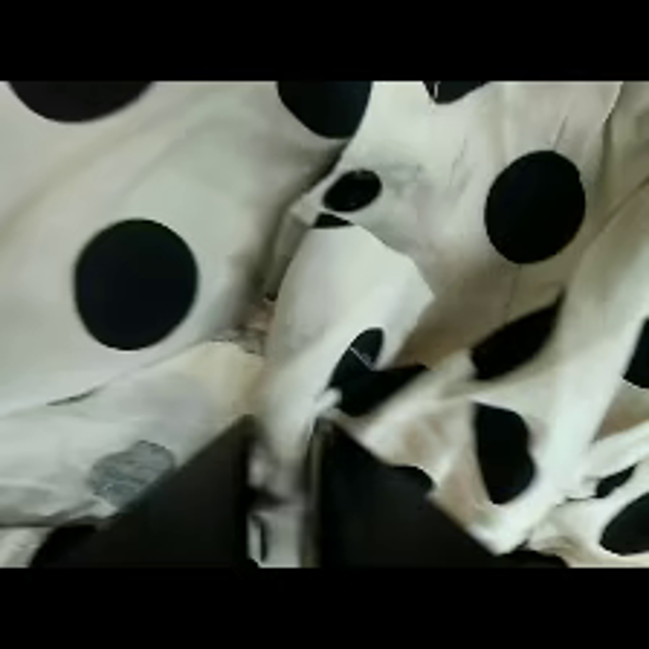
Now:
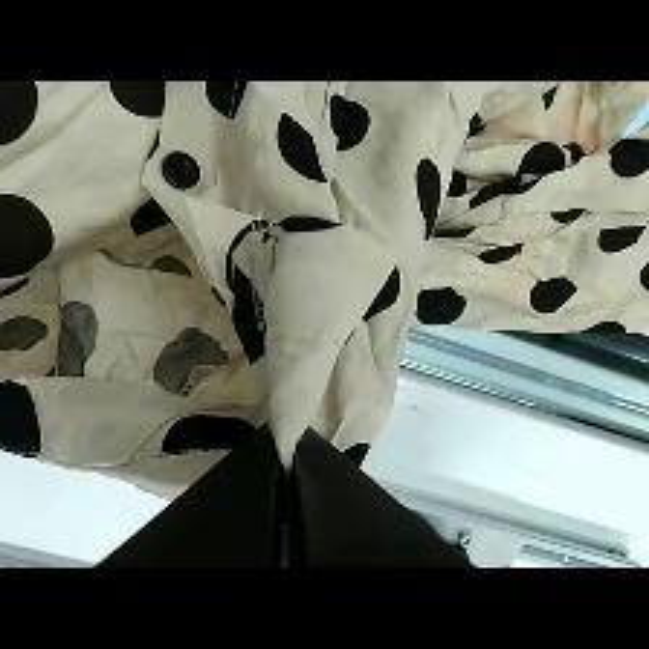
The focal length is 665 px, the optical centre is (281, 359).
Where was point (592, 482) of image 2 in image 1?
out of view
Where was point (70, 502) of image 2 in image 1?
out of view
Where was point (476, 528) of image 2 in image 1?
out of view
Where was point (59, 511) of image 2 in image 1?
out of view
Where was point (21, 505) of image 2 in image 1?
out of view
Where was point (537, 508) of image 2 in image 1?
out of view
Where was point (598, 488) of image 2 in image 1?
out of view
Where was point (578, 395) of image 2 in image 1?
out of view
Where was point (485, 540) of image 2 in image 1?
out of view
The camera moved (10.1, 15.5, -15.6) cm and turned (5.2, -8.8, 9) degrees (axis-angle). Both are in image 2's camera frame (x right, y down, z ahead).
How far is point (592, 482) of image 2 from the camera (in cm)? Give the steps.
In image 1: out of view, so can't triangulate
Depth by eye ≈ 51.0 cm
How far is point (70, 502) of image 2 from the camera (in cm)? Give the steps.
In image 1: out of view, so can't triangulate
Depth by eye ≈ 44.0 cm
